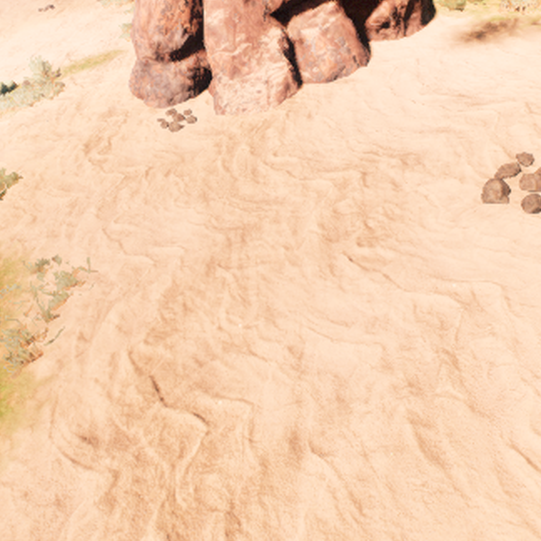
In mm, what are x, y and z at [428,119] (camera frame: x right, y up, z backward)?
(1257, 1237, -4241)

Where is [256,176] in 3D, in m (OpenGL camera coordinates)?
(-0.12, 0.78, -4.24)

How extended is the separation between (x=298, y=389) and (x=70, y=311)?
169 cm

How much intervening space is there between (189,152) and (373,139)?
1.68 metres

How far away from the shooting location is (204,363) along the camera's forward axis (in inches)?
117

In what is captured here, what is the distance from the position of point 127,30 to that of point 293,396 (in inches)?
316

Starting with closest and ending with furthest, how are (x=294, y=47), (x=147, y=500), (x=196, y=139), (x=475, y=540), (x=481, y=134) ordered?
(x=475, y=540) < (x=147, y=500) < (x=481, y=134) < (x=196, y=139) < (x=294, y=47)

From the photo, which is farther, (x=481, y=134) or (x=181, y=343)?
(x=481, y=134)

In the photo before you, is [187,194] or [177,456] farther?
[187,194]

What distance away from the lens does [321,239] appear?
3450mm

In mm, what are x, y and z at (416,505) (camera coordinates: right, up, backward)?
(544, -866, -2216)

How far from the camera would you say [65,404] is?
9.71ft

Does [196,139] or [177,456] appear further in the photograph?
[196,139]

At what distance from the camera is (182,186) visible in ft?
14.3

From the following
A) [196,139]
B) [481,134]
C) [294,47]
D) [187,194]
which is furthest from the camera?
[294,47]

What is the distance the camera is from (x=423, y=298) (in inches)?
114

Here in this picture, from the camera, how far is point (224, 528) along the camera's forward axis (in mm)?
2305

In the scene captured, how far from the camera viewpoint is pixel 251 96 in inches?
202

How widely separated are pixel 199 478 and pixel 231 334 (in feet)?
2.60

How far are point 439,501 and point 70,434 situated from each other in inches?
69.1

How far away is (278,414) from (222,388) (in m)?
0.35

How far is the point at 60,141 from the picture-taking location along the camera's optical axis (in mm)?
5692

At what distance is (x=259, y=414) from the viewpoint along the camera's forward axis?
104 inches
